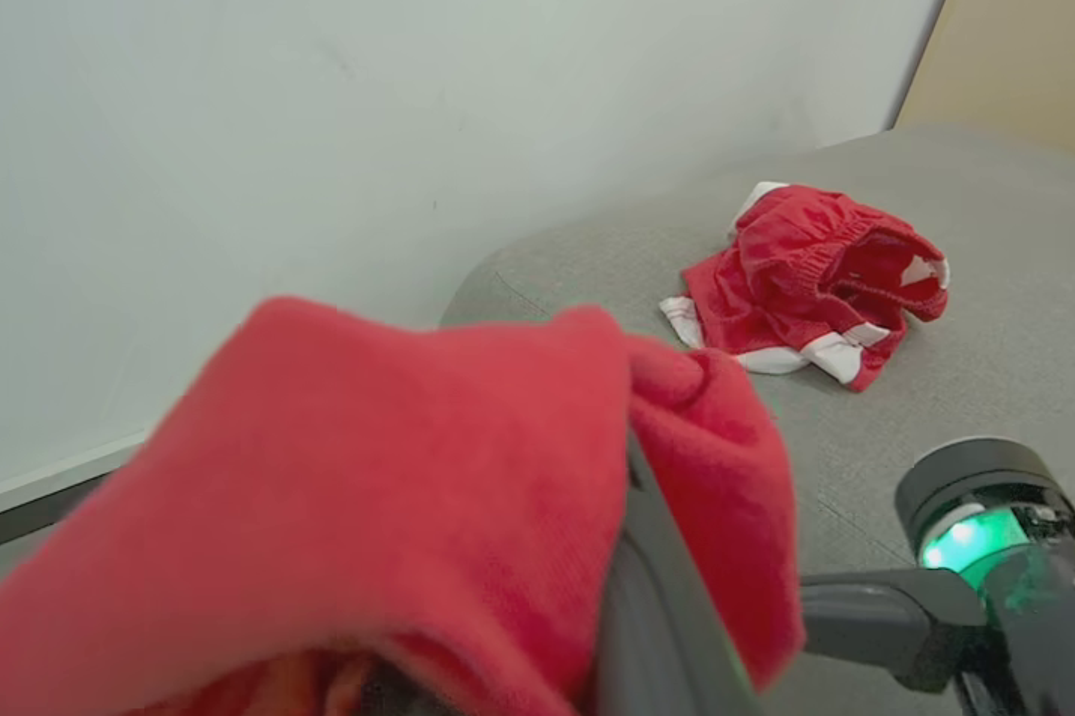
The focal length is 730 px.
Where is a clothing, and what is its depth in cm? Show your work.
Location: (800, 300)
Opposite edges: (776, 372), (846, 197)
Size in the image = √((846 − 776)² + (372 − 197)²) = 188 px
Physical size ≈ 12.2 cm
Depth = focal length × physical size / size in the image = 730 × 12.2 / 188 = 47.4 cm
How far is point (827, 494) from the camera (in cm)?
43.6
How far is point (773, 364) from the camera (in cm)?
49.1
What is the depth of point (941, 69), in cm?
149.3
